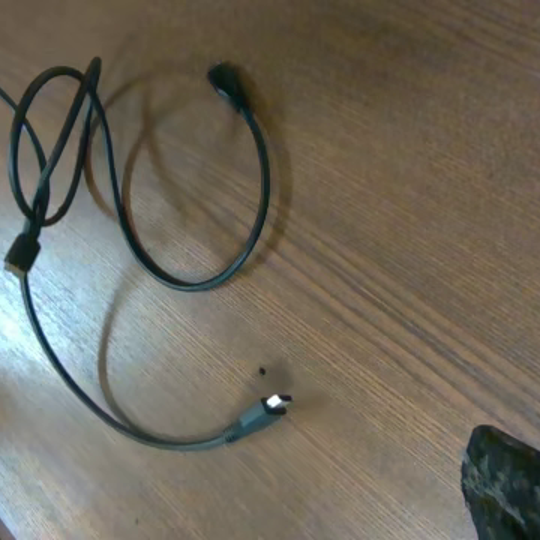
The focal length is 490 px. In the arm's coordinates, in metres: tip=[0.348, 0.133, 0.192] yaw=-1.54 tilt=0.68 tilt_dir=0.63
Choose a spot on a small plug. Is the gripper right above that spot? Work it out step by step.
Small plug: pixel (269, 410)
Spot straight below the gripper: (378, 369)
Gap right in the image ≈ -0.065 m
Gap up in the image ≈ -0.026 m
Image right, in the arm's axes = (cos(yaw), sin(yaw)) = (cos(-1.54), sin(-1.54)) = (0.031, -1.000)
Image up, in the arm's axes = (-sin(yaw), cos(yaw)) = (1.000, 0.031)
Move = gap right × image right + gap up × image up = -0.065 × (0.031, -1.000) + (-0.026) × (1.000, 0.031) = (-0.028, 0.064) m
New position = tip + move = (0.348, 0.133) + (-0.028, 0.064) = (0.320, 0.197) m
Distance to move = √((-0.028)² + 0.064²) = 0.070 m
Lined up (within 0.02 m)? 0.070 ≥ 0.02, so no
